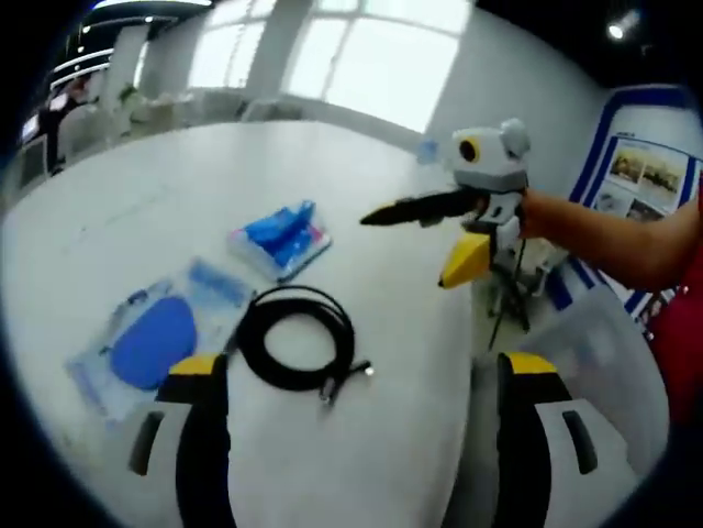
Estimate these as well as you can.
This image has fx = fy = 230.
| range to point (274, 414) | 5.7 inches |
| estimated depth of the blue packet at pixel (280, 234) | 11.2 inches |
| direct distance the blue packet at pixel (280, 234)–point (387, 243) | 7.6 inches |
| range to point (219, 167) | 18.0 inches |
